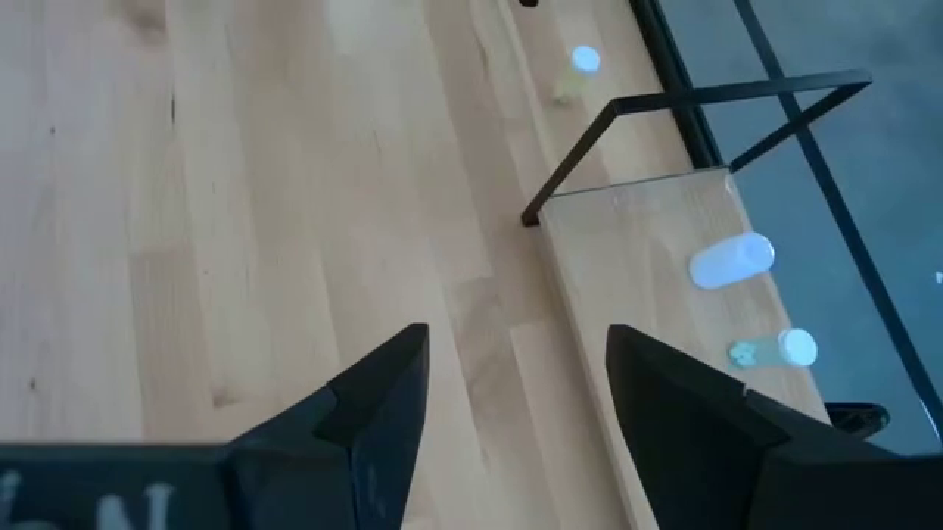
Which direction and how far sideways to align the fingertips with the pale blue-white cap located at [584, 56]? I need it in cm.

right by 9.2 centimeters

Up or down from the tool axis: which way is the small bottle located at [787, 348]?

down

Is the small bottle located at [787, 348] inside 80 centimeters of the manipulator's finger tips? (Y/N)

Y

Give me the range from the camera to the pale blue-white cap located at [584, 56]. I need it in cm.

43.1 centimeters

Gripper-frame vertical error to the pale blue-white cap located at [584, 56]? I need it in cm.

up by 8.0 centimeters

